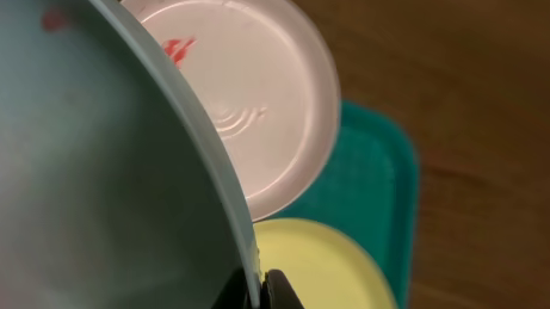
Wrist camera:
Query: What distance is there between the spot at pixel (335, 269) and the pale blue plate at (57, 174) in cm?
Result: The straight-line distance between the spot at pixel (335, 269) and the pale blue plate at (57, 174) is 24.5 centimetres.
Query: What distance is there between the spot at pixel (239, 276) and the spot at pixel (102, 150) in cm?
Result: The straight-line distance between the spot at pixel (239, 276) and the spot at pixel (102, 150) is 4.8 centimetres.
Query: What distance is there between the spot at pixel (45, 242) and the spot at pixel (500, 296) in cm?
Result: The straight-line distance between the spot at pixel (45, 242) and the spot at pixel (500, 296) is 39.1 centimetres.
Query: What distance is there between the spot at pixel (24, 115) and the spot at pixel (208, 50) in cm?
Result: The straight-line distance between the spot at pixel (24, 115) and the spot at pixel (208, 50) is 20.6 centimetres.
